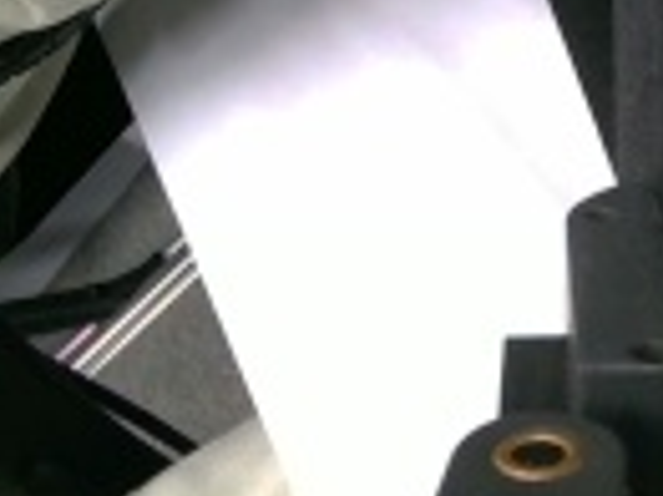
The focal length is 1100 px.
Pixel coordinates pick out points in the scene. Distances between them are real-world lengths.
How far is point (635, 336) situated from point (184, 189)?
11.62 inches

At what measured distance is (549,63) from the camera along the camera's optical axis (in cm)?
28.7

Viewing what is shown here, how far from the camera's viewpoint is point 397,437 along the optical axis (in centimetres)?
26.7

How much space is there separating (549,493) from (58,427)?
41.7 centimetres

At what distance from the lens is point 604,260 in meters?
0.089

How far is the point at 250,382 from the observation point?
0.308 metres

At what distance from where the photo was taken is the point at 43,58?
1.223 feet

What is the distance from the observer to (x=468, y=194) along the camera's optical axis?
0.286 meters

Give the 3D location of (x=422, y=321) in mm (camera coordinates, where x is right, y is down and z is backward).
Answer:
(24, 18, -278)

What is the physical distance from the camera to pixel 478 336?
26.3 centimetres

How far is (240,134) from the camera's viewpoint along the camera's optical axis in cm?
35.8

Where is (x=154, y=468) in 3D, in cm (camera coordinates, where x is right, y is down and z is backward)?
(-7.1, 9.2, -49.7)

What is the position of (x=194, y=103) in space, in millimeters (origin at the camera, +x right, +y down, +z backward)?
(-43, -48, -381)

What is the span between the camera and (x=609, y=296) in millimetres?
84
